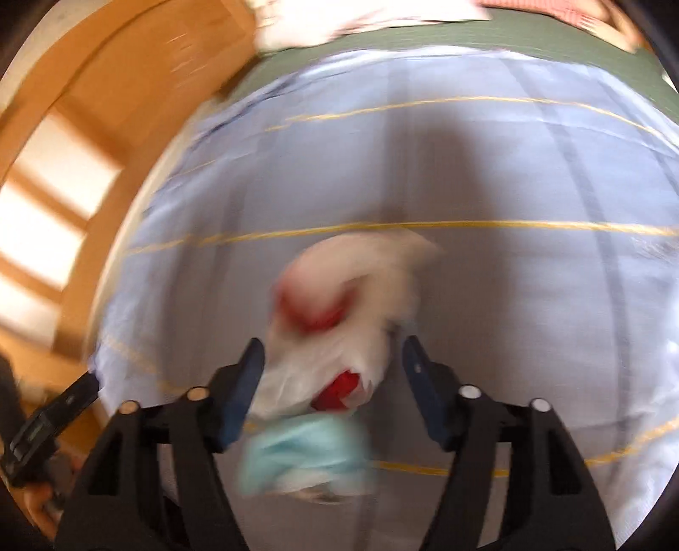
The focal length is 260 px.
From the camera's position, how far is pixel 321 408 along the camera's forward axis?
116 millimetres

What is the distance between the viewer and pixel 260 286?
20.5cm

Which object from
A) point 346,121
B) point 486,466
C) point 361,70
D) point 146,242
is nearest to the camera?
point 486,466

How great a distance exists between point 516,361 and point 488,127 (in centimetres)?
19.3

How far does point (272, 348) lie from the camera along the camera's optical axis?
128 mm

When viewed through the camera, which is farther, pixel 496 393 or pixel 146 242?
pixel 146 242

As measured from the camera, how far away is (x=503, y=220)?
0.479 ft

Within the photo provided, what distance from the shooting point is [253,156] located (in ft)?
0.934

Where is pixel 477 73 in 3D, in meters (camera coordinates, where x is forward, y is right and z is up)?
(0.205, 0.168, 0.240)

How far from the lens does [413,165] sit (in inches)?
7.52

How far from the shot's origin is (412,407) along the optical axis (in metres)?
0.129

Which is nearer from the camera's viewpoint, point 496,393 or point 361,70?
point 496,393

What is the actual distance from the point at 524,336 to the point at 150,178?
0.630 m

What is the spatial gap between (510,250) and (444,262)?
45mm

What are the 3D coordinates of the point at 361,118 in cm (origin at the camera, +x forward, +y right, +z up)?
(24.0, 2.6, 16.7)

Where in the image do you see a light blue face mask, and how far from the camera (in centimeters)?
(305, 454), 10.3 centimeters

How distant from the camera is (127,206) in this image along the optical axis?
1.263 ft

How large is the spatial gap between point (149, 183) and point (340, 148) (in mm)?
445
